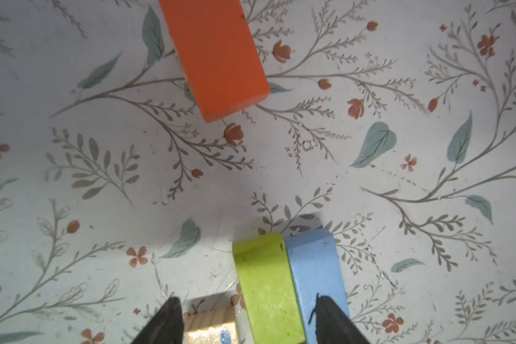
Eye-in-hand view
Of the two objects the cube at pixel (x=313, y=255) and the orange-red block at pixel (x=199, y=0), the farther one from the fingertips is the orange-red block.
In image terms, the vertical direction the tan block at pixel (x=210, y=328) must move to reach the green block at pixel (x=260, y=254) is up.
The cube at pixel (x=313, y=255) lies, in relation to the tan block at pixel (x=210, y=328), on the right side of it in the image.
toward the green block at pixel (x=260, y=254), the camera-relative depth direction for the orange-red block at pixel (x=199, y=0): farther
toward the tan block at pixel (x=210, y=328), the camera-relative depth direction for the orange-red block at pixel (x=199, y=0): farther
